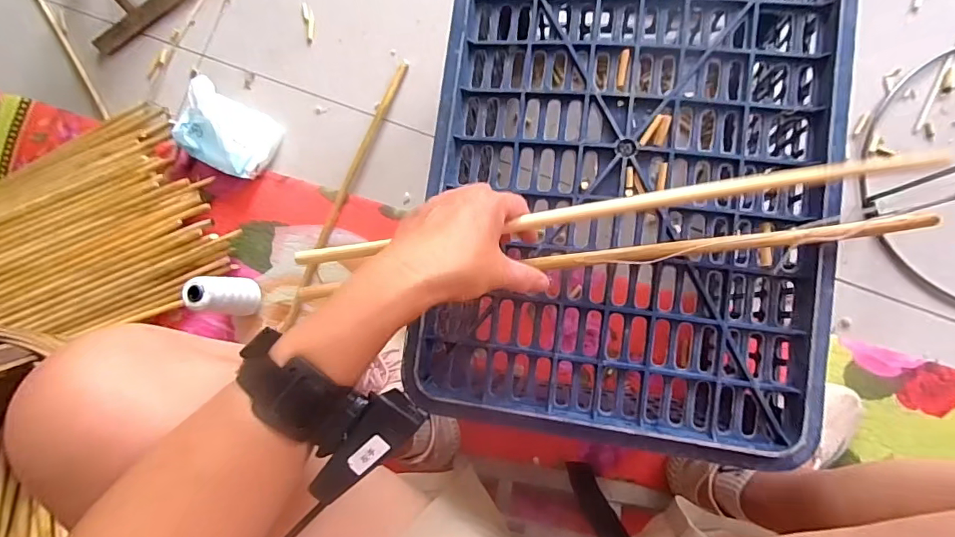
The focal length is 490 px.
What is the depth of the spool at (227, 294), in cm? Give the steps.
Endpoints: (181, 292), (263, 299)
Real size: about 11.7 cm
Size in pixels = sqrt((263 - 181)^2 + (299 - 292)^2) = 82 px
Depth = focal length * real size / size in pixels = 490 * 11.7 / 82 = 69.9 cm
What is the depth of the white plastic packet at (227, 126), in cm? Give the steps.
Endpoints: (183, 104), (272, 160)
Real size: about 16.2 cm
Size in pixels = sqrt((272 - 183)^2 + (160 - 104)^2) = 105 px
Depth = focal length * real size / size in pixels = 490 * 16.2 / 105 = 75.6 cm
